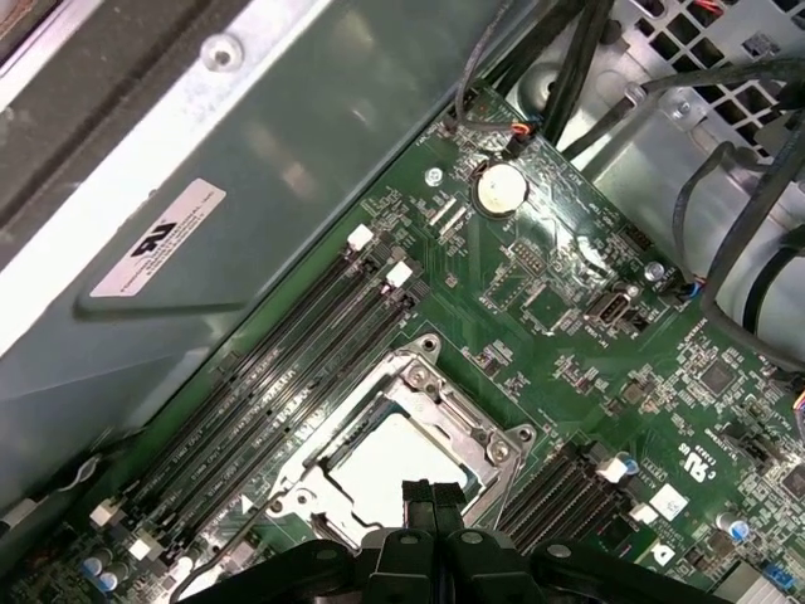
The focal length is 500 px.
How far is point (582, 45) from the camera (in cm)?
21.2
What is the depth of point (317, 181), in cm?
15.4
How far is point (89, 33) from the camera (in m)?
0.057
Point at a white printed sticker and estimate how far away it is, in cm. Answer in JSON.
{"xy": [183, 217], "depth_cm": 9.8}
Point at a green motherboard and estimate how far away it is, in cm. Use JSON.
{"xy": [562, 321], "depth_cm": 21.0}
